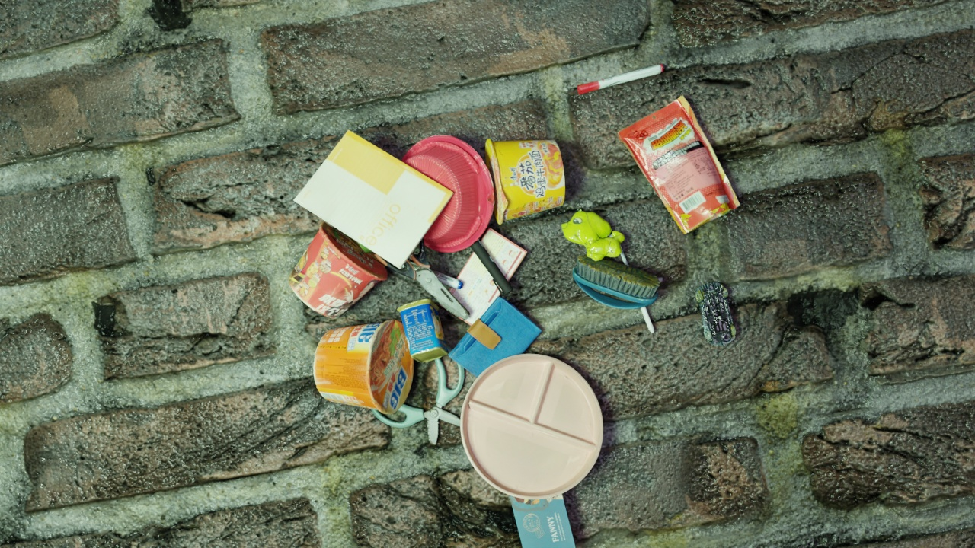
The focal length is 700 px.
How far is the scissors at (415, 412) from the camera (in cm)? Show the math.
Edges: (390, 426), (462, 367)
True span parallel to the image plane ~ 15.9 cm
Span in the image = sqrt((462 - 390)**2 + (426 - 367)**2) = 93 px
Distance from the camera = focal length * true span / span in the image = 700 * 15.9 / 93 = 119.7 cm
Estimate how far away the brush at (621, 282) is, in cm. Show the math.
Edges: (573, 269), (656, 298)
True span parallel to the image plane ~ 14.6 cm
Span in the image = sqrt((656 - 573)**2 + (298 - 269)**2) = 88 px
Distance from the camera = focal length * true span / span in the image = 700 * 14.6 / 88 = 116.1 cm
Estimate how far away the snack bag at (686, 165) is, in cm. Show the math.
Edges: (650, 114), (711, 220)
True span parallel to the image plane ~ 20.1 cm
Span in the image = sqrt((711 - 650)**2 + (220 - 114)**2) = 122 px
Distance from the camera = focal length * true span / span in the image = 700 * 20.1 / 122 = 115.3 cm
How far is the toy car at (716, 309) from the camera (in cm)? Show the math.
Edges: (709, 282), (723, 345)
True span parallel to the image plane ~ 10.6 cm
Span in the image = sqrt((723 - 709)**2 + (345 - 282)**2) = 65 px
Distance from the camera = focal length * true span / span in the image = 700 * 10.6 / 65 = 114.2 cm
